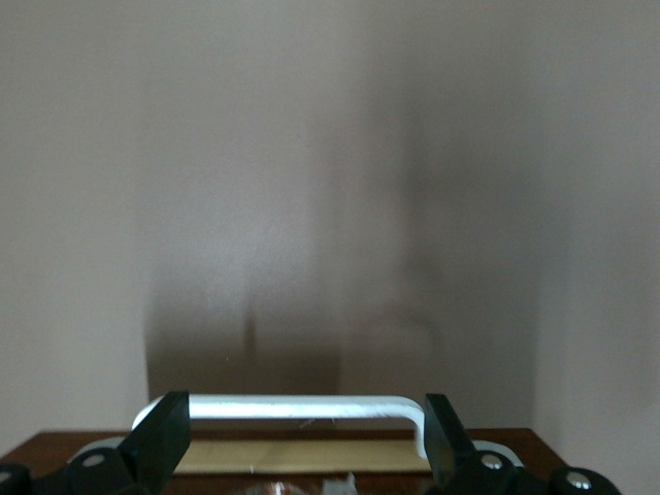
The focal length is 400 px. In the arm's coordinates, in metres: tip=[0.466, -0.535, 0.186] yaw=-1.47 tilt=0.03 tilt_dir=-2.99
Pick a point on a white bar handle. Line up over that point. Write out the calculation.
White bar handle: at (299, 407)
Going straight down, the gripper lands at: (321, 294)
Error right in the image ≈ -0.009 m
Error up in the image ≈ -0.033 m
Image right, in the arm's axes = (cos(yaw), sin(yaw)) = (cos(-1.47), sin(-1.47)) = (0.101, -0.995)
Image up, in the arm's axes = (-sin(yaw), cos(yaw)) = (0.995, 0.101)
Move = error right · image right + error up · image up = -0.009 · (0.101, -0.995) + (-0.033) · (0.995, 0.101) = (-0.034, 0.006) m
New position = tip + move = (0.466, -0.535) + (-0.034, 0.006) = (0.432, -0.529) m
Length of the move = √((-0.034)² + 0.006²) = 0.035 m
Lined up before the move (within 0.02 m)? 0.035 ≥ 0.02, so no
